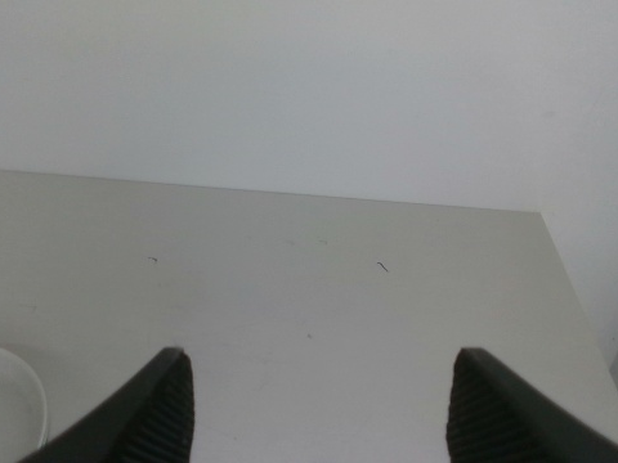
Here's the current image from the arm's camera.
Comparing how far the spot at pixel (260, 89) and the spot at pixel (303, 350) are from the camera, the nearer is the spot at pixel (303, 350).
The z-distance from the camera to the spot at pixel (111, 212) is 58.7 centimeters.
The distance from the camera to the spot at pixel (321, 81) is 55.5 centimeters.
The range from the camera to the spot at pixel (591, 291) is 68.3 centimeters.
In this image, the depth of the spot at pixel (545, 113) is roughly 56.1 centimeters.
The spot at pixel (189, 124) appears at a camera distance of 59.2 centimeters.
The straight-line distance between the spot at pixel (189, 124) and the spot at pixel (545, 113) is 34.7 centimeters.
